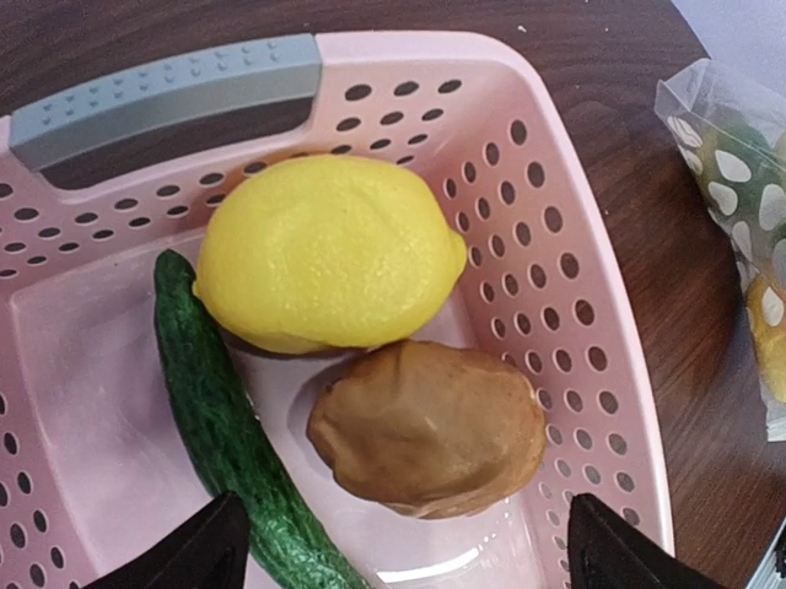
Would the lemon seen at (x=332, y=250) have a bigger row number than the cucumber in an image array where row 0 is the top? No
If you swept your eyes up from the bottom edge of the picture, which of the cucumber or the lemon would you come to first? The cucumber
Sweeping left in the camera image, does the gripper travel toward or away from the cucumber? Toward
Does the right half of the photo contain less or more of the cucumber than the left half? Less
